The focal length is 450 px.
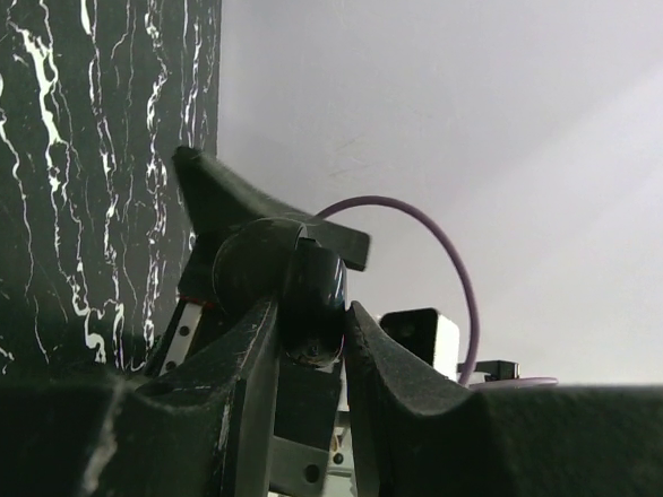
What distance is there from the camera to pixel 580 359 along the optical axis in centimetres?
87.0

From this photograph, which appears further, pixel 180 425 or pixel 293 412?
pixel 293 412

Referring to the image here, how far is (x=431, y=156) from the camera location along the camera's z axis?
27.31 inches

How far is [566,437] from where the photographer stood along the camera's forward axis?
0.108 ft

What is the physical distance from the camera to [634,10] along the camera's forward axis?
593mm

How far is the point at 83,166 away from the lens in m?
0.295

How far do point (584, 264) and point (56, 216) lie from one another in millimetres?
790

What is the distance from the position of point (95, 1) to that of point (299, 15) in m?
0.379

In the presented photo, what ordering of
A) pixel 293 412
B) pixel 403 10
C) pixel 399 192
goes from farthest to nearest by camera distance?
pixel 399 192, pixel 403 10, pixel 293 412

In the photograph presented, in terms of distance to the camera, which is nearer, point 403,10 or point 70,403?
point 70,403

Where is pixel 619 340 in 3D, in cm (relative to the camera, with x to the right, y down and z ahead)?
(54.3, 17.4, 84.5)

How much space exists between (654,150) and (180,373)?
0.800 m

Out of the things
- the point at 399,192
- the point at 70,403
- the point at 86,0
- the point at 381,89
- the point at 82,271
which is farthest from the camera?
the point at 399,192

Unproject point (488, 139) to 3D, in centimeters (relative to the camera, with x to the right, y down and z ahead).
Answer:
(23.6, -16.5, 67.7)

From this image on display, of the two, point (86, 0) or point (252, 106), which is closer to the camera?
point (86, 0)

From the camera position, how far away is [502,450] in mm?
33

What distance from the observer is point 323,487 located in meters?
0.197

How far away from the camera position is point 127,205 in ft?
1.231

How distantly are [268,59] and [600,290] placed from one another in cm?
68.4

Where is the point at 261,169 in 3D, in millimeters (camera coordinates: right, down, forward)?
(-112, -127, 713)

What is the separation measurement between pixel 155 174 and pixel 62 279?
0.558 ft

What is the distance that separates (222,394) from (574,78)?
71.8 cm

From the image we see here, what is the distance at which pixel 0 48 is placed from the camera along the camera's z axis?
20.6cm
